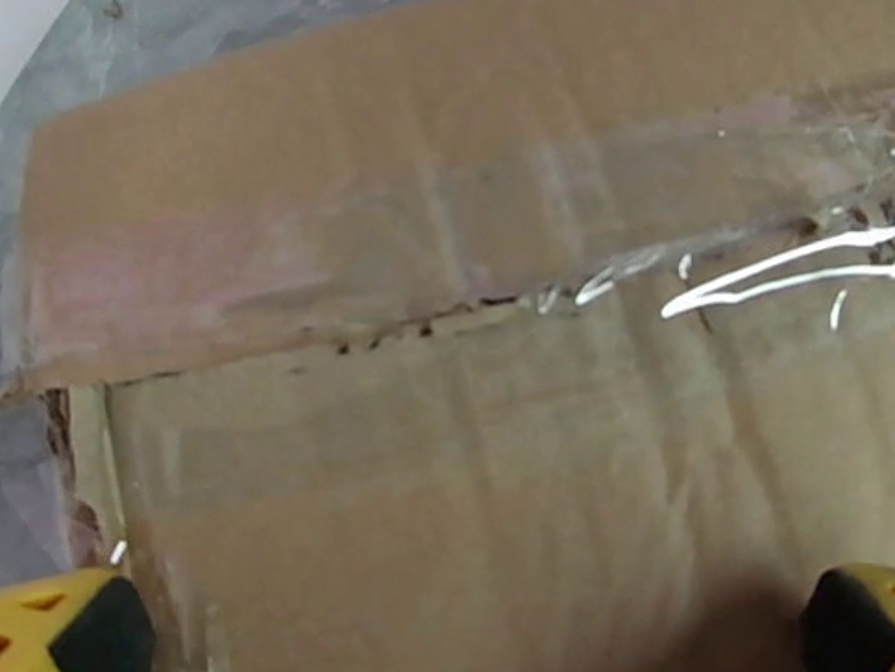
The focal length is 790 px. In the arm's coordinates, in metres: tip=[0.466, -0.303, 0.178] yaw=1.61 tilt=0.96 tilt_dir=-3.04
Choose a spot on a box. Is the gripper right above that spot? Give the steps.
Box: pixel (594, 400)
Going straight down, the gripper lands at: (506, 620)
Offset right in the picture: about 0.012 m
Offset up in the picture: about 0.032 m
Picture right, in the arm's axes = (cos(yaw), sin(yaw)) = (cos(1.61), sin(1.61)) = (-0.039, 0.999)
Picture up, in the arm's axes = (-sin(yaw), cos(yaw)) = (-0.999, -0.039)
Move = offset right * picture right + offset up * picture up = 0.012 * (-0.039, 0.999) + 0.032 * (-0.999, -0.039) = (-0.032, 0.011) m
New position = tip + move = (0.466, -0.303) + (-0.032, 0.011) = (0.434, -0.292) m
Distance to move = sqrt((-0.032)^2 + 0.011^2) = 0.034 m
Lined up (within 0.02 m)? 0.034 >= 0.02, so no
